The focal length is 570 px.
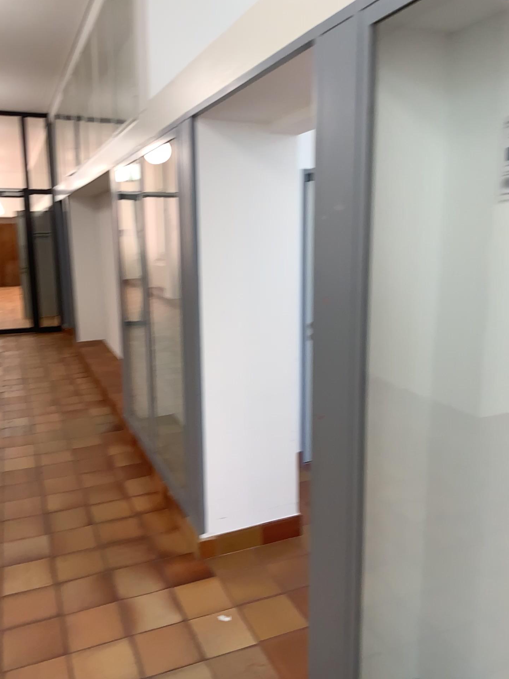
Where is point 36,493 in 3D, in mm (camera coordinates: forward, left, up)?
(3642, 1399, -987)

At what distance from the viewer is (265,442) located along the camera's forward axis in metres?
2.99

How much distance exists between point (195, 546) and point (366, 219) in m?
2.14

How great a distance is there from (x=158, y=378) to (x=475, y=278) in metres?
2.67

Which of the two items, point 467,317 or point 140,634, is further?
point 140,634

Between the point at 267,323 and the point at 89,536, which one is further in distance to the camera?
the point at 89,536

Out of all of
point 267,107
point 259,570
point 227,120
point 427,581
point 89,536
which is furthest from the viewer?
point 89,536

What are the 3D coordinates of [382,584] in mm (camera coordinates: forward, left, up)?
(1851, -415, -794)

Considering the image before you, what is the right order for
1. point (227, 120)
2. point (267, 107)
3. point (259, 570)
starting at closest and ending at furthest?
point (267, 107), point (227, 120), point (259, 570)

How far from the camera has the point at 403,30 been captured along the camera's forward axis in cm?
152

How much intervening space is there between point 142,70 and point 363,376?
8.73 ft

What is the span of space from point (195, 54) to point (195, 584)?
2.76m

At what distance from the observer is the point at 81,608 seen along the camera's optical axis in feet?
8.29

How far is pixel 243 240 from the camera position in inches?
108

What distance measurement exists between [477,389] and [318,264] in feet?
1.91

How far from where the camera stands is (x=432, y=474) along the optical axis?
181cm

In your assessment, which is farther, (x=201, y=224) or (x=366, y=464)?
(x=201, y=224)

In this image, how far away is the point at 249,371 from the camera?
2.87 m

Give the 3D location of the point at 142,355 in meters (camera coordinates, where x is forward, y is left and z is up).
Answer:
(4.33, 0.85, -0.12)

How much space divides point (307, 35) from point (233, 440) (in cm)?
194

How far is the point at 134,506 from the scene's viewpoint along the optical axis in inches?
136

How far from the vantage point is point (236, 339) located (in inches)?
111

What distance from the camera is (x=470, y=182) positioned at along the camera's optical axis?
61.4 inches
